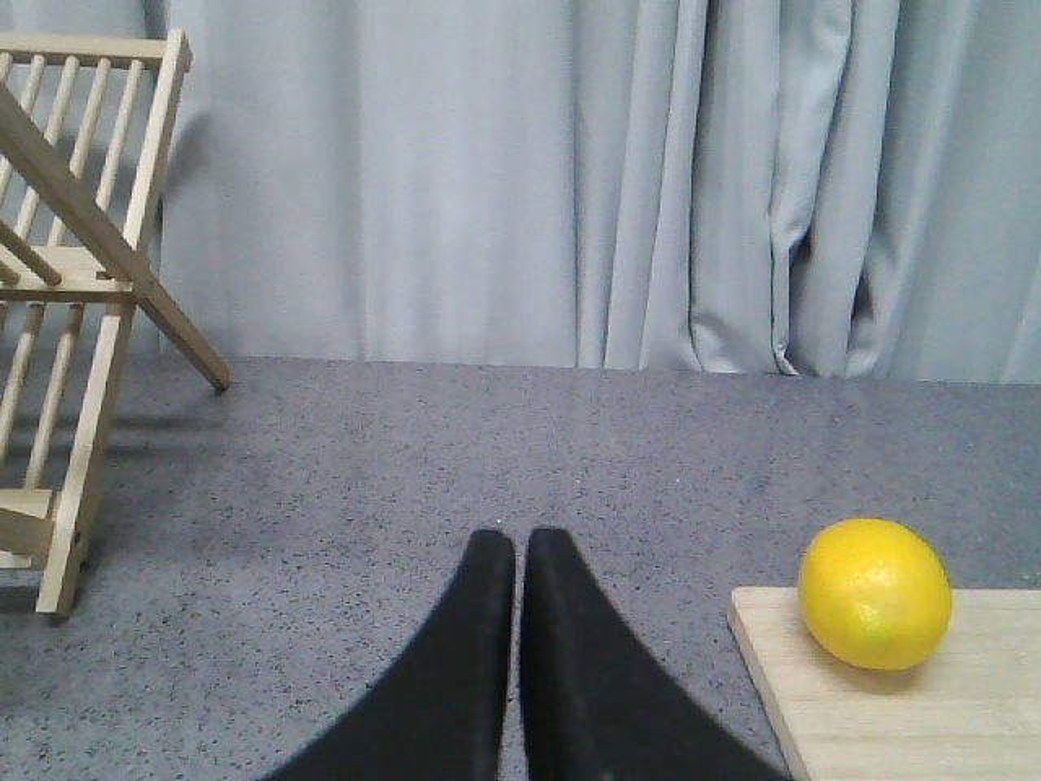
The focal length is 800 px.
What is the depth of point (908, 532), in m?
0.38
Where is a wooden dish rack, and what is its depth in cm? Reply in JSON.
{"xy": [74, 309], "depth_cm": 47.9}
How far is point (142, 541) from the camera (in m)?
0.47
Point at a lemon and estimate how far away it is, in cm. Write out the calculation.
Location: (874, 593)
Endpoints: (875, 518), (875, 669)
Size in pixels = 669 - 518 = 151 px
Real size ≈ 6.9 cm
Distance from the camera = focal length × real size / size in pixels = 800 × 6.9 / 151 = 36.6 cm
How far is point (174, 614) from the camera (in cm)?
42.0
